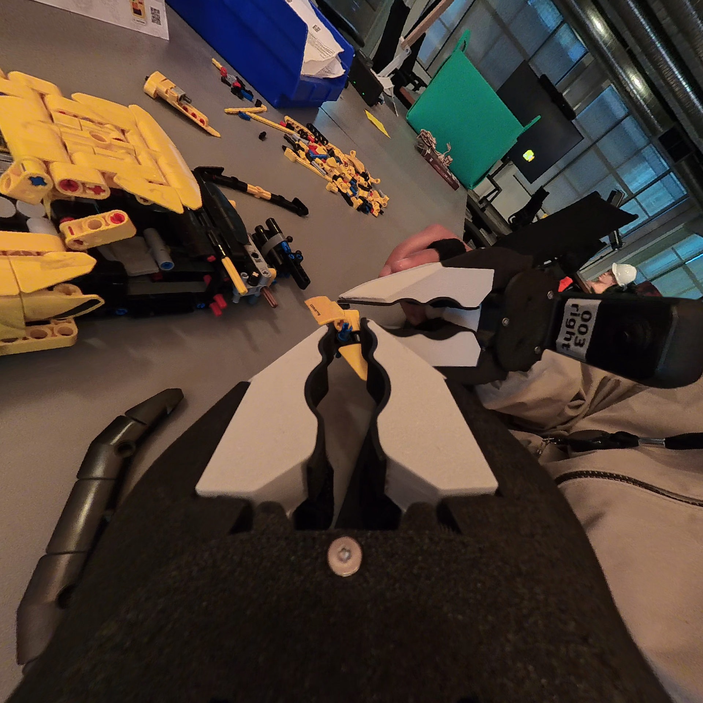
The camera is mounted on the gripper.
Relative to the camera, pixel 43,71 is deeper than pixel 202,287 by 3.1 centimetres.
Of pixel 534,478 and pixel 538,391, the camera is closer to pixel 534,478.
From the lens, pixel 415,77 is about 343.3 centimetres away.
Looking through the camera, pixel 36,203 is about 10.6 centimetres away.
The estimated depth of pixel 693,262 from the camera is 497.0 centimetres.
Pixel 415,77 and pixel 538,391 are 452.9 centimetres apart.
